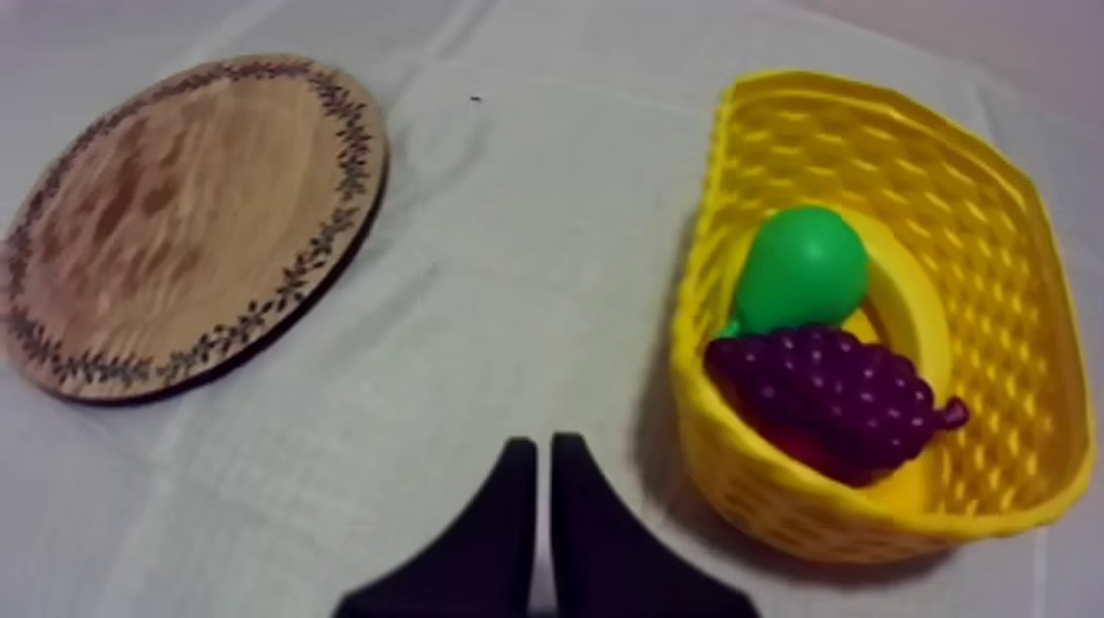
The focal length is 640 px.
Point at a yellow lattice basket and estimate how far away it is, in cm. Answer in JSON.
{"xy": [1002, 230], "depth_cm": 28.1}
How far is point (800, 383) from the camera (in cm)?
26.7
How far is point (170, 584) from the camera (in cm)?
23.3
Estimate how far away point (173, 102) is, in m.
0.41
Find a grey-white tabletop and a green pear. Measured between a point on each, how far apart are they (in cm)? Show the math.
Grey-white tabletop: at (526, 296), depth ≈ 33.1 cm
Green pear: at (802, 272), depth ≈ 28.6 cm
Difference in the image plane ≈ 13.2 cm
Depth difference = 33.1 − 28.6 = 4.5 cm
Total distance = √(difference in the image plane² + depth difference²) = √(13.2² + 4.5²) = 13.9 cm
